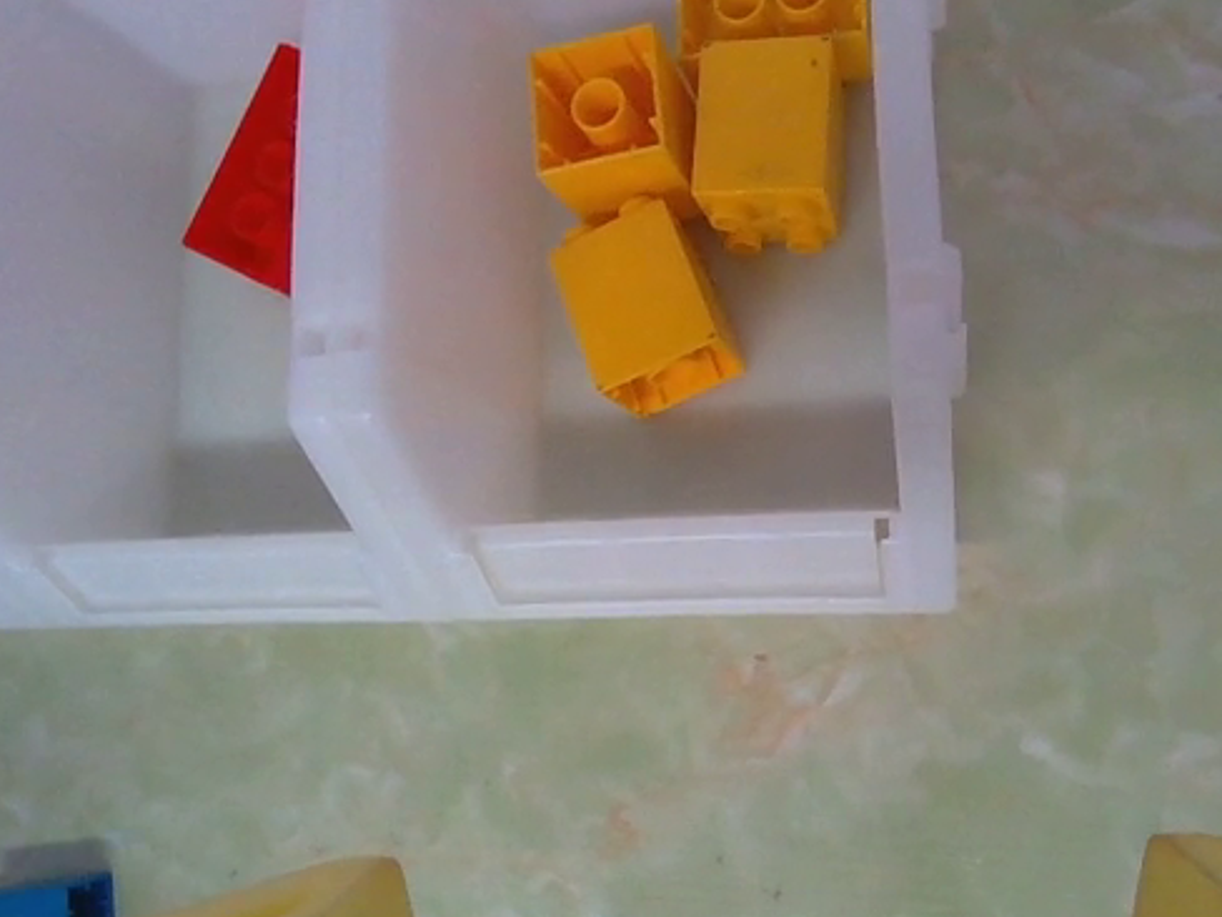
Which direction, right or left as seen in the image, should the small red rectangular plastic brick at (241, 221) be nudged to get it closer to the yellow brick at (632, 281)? right
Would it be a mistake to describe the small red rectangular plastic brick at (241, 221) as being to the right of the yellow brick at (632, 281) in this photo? yes
